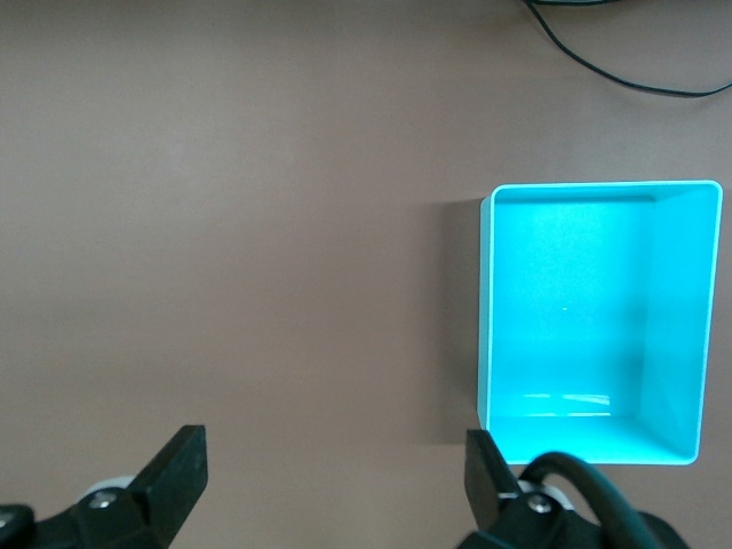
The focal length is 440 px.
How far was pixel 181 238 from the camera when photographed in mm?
592

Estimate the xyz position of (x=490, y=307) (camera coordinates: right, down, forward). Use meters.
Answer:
(0.130, 0.033, 0.474)

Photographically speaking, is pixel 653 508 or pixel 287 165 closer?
pixel 287 165

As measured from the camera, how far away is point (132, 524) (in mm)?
100

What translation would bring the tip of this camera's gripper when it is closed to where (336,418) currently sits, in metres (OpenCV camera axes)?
(-0.034, 0.138, 0.453)

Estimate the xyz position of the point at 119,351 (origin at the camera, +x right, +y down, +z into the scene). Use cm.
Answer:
(-35.1, 10.6, 61.9)

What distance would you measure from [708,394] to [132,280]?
2.606 feet

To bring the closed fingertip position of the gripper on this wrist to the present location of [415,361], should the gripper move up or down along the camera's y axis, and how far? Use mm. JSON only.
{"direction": "down", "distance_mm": 56}

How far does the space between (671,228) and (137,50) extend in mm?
700

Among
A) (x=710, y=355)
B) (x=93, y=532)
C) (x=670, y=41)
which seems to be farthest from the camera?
(x=710, y=355)

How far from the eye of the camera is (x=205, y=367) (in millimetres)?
616

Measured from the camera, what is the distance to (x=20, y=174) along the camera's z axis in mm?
591

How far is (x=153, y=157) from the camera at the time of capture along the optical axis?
1.899 feet

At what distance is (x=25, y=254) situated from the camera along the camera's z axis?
1.988ft

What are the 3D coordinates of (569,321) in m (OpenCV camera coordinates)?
(0.263, 0.060, 0.578)

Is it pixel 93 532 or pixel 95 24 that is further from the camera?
pixel 95 24

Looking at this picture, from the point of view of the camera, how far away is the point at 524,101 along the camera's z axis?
0.548m

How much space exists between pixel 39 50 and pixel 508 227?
0.645m

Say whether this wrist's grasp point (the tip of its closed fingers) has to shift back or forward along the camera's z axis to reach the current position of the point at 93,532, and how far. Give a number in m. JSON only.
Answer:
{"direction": "back", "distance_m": 0.069}

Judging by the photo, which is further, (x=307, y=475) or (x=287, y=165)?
(x=307, y=475)

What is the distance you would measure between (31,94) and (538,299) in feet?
2.348

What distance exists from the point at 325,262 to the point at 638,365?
437mm

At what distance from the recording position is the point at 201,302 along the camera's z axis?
60.3cm

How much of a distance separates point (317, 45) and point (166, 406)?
53.0 centimetres

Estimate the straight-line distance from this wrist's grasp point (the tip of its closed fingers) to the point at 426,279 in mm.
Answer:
432

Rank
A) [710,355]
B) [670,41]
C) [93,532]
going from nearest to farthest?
[93,532] → [670,41] → [710,355]

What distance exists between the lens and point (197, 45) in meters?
0.557
